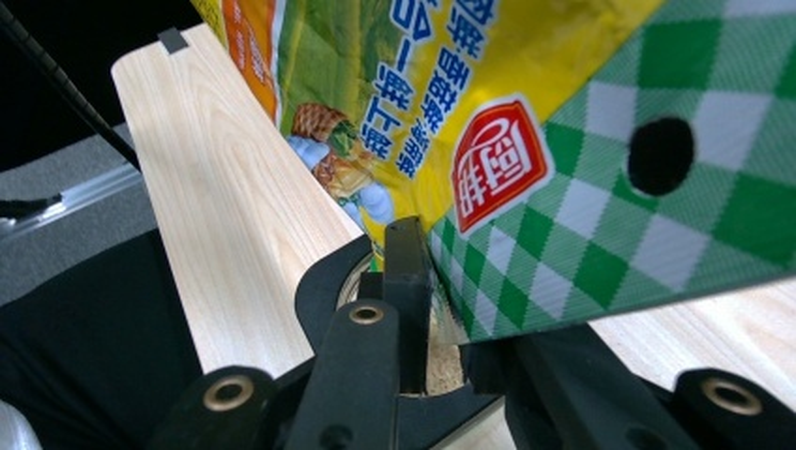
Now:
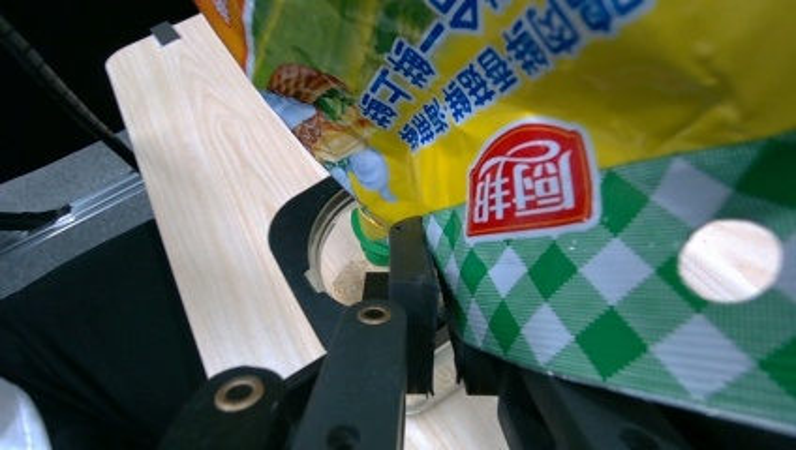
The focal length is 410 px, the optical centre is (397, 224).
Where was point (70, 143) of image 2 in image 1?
[63, 131]
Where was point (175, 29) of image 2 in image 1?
[183, 36]
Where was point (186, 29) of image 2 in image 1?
[195, 37]
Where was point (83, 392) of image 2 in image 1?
[81, 413]
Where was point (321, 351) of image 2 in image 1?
hidden
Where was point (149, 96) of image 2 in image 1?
[156, 108]
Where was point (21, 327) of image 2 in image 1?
[18, 342]
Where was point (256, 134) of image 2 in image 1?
[267, 157]
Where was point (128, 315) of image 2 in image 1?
[128, 333]
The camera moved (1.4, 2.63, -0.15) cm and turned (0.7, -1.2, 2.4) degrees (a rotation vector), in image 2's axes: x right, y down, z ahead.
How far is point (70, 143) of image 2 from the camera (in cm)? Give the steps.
In image 1: (63, 131)
Lens distortion: small
With the camera's turn undone = (63, 131) rotated by (-0.7, 1.2, -2.4) degrees = (74, 151)
Disparity in y = 151 − 143 = 8 px, too small to triangulate
Estimated depth ≈ 122.1 cm
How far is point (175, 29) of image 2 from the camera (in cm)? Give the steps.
In image 1: (183, 36)
Lens distortion: small
With the camera's turn undone = (183, 36) rotated by (-0.7, 1.2, -2.4) degrees = (187, 53)
Disparity in y = 53 − 29 = 24 px
Pixels from centre = 53 − 224 = -171 px
Depth = (focal length × move down − pixels from centre × move ahead) / disparity = (410 × 2.63 − (-171) × (-0.15)) / 24 = (1078.3 − 25.65) / 24 = 1052.65 / 24 = 43.9 cm
